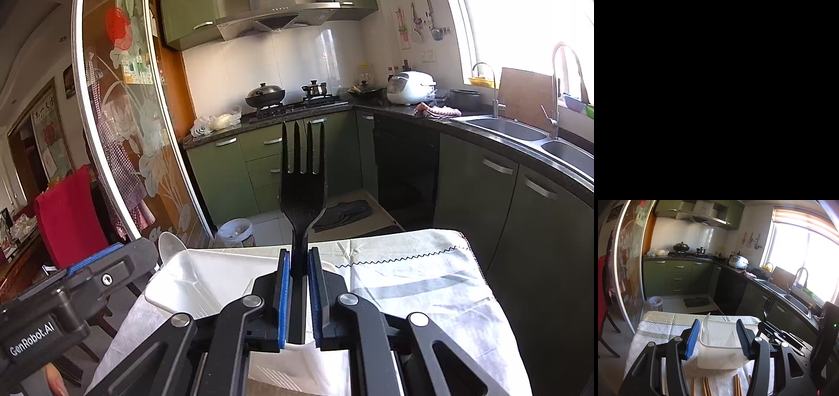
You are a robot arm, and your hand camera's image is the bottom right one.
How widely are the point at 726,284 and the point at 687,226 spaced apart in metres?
1.509

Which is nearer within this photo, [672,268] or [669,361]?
[669,361]

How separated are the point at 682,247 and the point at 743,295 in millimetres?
1282

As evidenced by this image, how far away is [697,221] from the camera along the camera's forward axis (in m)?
1.304

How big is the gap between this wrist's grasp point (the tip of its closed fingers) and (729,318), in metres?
0.330

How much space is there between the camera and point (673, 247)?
1349 mm

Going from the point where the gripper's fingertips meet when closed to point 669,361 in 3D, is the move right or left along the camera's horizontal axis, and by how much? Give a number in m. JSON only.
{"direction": "left", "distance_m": 0.034}

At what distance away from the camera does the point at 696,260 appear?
4.810ft

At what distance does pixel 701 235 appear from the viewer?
5.606ft

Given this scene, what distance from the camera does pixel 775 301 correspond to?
75.3cm

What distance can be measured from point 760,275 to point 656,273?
1.692 meters

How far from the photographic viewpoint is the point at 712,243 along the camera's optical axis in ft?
6.360

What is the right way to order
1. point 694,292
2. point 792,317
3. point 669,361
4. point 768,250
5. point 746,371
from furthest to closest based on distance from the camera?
point 694,292
point 768,250
point 792,317
point 746,371
point 669,361

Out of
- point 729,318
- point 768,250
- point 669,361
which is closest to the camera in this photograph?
point 669,361

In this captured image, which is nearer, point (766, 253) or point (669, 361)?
point (669, 361)

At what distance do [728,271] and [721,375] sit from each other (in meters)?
1.275

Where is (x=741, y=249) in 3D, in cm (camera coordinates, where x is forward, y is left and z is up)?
(172.0, -49.9, 104.6)

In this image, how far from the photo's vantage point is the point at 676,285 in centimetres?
154.4

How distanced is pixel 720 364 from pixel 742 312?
1.022 meters

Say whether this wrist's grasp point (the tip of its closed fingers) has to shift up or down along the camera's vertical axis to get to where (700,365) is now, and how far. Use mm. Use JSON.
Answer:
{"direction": "down", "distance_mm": 142}

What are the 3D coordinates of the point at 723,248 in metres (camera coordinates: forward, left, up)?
(2.071, -0.137, 1.242)

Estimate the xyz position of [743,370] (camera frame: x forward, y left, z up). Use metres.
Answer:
(0.225, -0.082, -0.233)

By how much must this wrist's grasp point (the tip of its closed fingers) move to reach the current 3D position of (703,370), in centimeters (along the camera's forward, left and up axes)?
(7.9, 4.0, -17.4)

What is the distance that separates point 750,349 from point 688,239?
7.026 ft

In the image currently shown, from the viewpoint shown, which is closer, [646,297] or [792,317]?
[792,317]

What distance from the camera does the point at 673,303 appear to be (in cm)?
155.5

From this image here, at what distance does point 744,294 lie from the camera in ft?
3.611
